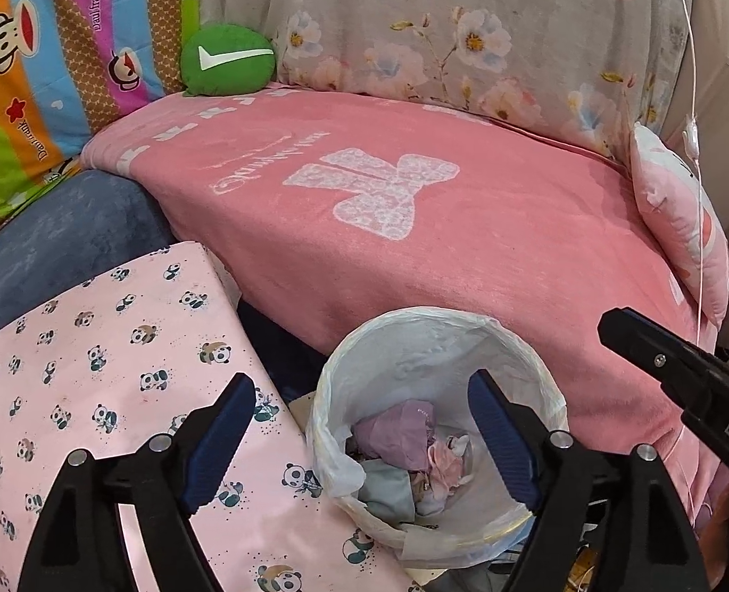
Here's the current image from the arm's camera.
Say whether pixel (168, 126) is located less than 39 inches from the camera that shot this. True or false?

True

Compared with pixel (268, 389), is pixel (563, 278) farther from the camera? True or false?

True

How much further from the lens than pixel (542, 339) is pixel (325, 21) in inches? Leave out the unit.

16.5

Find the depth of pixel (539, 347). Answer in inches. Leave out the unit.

12.7

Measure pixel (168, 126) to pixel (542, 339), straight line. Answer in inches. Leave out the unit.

37.4

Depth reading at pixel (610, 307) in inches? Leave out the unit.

13.3

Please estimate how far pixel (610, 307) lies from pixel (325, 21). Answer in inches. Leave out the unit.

41.1

